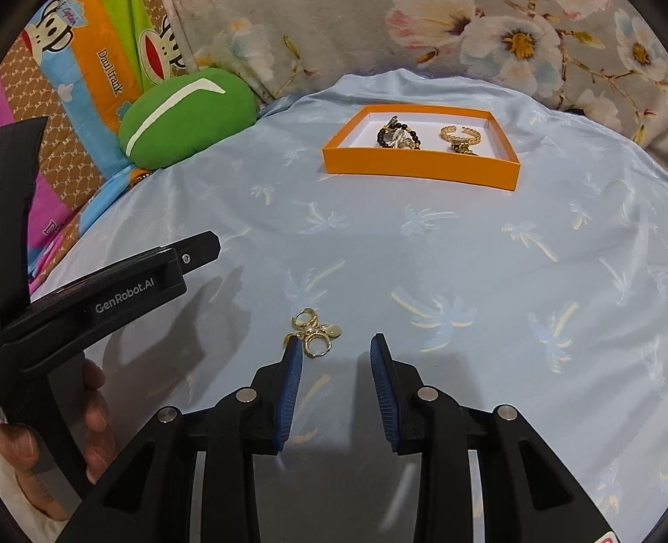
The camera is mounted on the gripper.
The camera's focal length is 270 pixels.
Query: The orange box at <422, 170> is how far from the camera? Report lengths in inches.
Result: About 9.7 in
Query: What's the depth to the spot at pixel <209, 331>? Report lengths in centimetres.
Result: About 16.2 cm
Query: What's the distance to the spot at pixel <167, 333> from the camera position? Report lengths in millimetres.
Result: About 166 mm
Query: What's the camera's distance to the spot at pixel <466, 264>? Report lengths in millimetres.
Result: About 166 mm
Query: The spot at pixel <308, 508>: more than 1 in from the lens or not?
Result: Yes
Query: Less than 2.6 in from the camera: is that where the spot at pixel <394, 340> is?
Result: No
